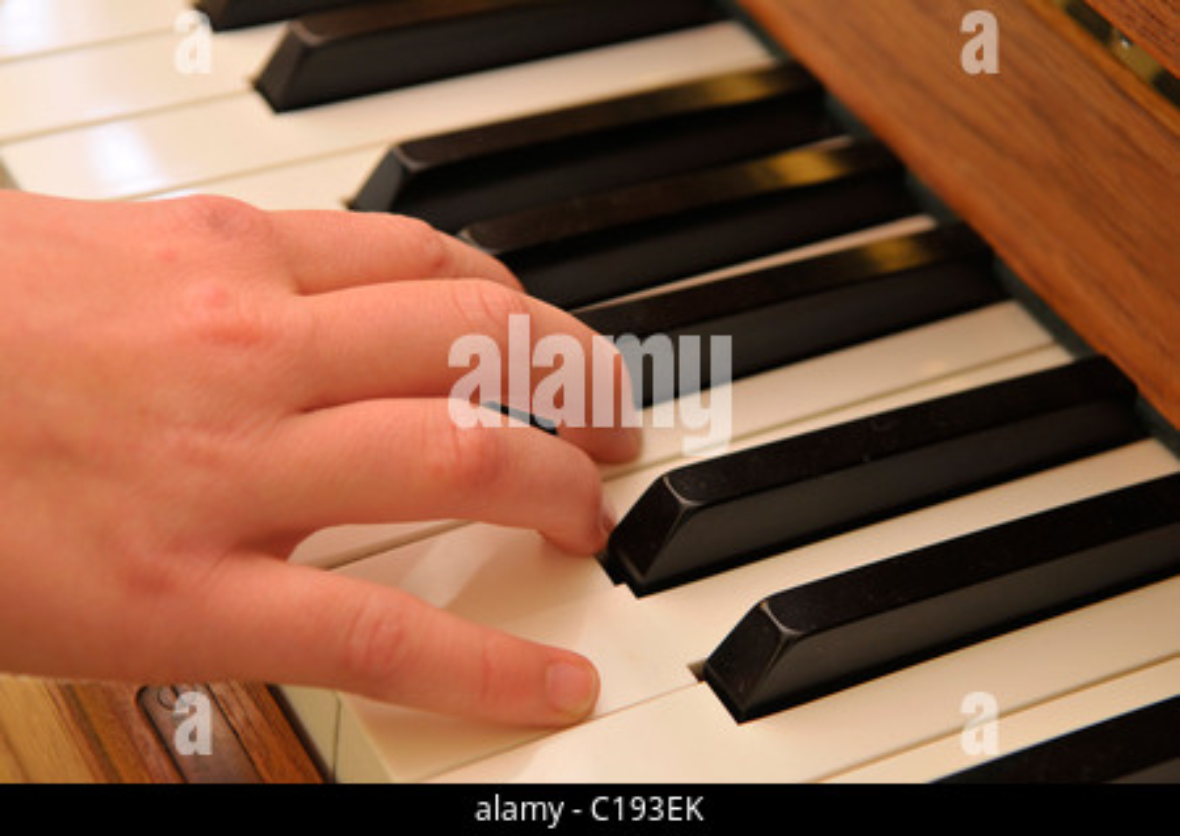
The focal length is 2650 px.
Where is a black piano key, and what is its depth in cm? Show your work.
Pixel: (864, 473)
Endpoints: (601, 556), (1131, 389)
Span in pixels = sqrt((1131 - 601)**2 + (556 - 389)**2) = 556 px
Physical span ~ 8.3 cm
Distance = focal length * physical span / span in pixels = 2650 * 8.3 / 556 = 39.6 cm
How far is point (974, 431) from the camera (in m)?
0.40
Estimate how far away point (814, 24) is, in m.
0.47
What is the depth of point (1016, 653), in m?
0.38
